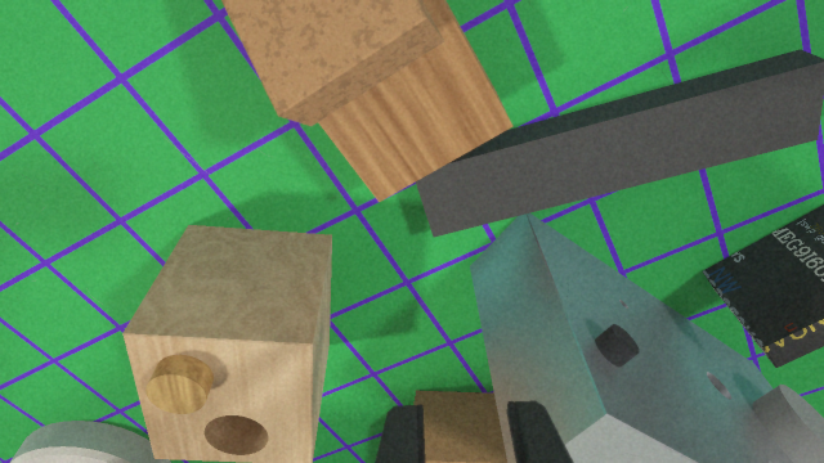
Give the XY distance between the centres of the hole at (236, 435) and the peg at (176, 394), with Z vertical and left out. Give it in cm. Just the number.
4
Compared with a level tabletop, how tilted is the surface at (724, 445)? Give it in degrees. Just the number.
90
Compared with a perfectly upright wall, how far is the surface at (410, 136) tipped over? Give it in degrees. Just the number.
90
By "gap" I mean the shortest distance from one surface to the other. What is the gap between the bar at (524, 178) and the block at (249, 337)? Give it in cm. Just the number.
5
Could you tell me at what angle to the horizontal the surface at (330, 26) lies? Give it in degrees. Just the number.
35
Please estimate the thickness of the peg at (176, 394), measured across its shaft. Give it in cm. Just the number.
2
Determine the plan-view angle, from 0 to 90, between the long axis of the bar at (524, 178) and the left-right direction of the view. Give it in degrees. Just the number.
16
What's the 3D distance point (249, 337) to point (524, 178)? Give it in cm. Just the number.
12
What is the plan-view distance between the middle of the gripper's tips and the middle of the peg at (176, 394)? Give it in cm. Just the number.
10
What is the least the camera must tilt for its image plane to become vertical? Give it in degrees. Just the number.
57
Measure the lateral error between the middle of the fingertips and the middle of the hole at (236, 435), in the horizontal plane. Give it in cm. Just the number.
12
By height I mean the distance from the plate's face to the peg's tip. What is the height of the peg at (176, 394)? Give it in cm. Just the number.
1
